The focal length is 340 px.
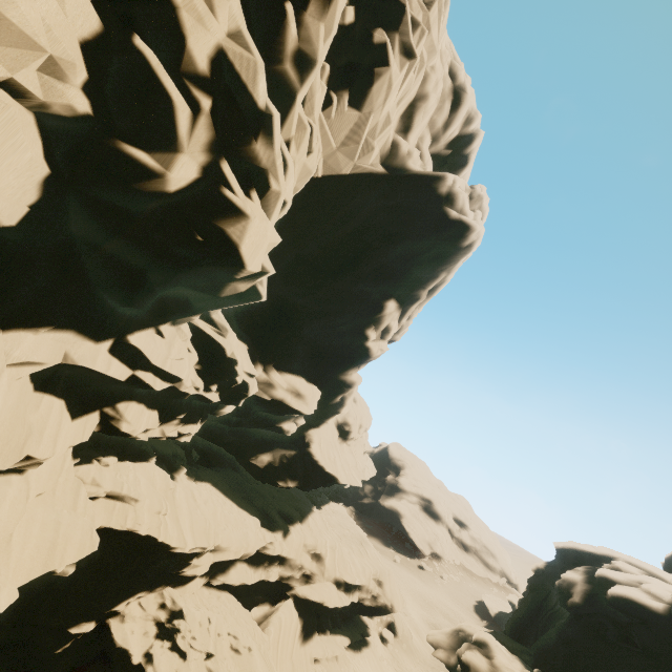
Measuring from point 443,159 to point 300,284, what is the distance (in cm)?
1671

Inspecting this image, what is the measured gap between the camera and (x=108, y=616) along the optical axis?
1630 centimetres

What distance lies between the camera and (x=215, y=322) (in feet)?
53.7

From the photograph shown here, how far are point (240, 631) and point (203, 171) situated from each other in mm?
23243

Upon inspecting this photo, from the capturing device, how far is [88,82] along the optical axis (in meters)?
5.74

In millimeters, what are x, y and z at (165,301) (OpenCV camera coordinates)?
(-5951, -1190, 11719)

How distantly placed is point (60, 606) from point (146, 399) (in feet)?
32.3

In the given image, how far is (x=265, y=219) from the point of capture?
30.7 ft

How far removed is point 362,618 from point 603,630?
2292cm

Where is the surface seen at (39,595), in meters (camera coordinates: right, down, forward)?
(-12.15, 10.64, 13.76)

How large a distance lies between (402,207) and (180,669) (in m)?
28.2

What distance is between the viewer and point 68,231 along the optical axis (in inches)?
313

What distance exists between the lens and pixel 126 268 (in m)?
8.40

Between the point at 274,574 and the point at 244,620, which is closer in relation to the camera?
the point at 244,620

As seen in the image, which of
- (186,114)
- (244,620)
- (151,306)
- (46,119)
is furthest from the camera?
(244,620)

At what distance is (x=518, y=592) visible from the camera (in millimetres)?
72438

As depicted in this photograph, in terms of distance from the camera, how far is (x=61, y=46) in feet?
16.5

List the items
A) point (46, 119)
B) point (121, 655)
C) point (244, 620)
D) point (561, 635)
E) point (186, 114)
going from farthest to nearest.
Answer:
point (561, 635)
point (244, 620)
point (121, 655)
point (186, 114)
point (46, 119)

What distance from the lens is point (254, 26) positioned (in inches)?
374

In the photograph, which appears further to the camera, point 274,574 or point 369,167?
point 274,574

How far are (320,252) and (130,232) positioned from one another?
16678mm

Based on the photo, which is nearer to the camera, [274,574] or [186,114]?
[186,114]

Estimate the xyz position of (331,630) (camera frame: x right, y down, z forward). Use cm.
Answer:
(-44, 2752, 3139)
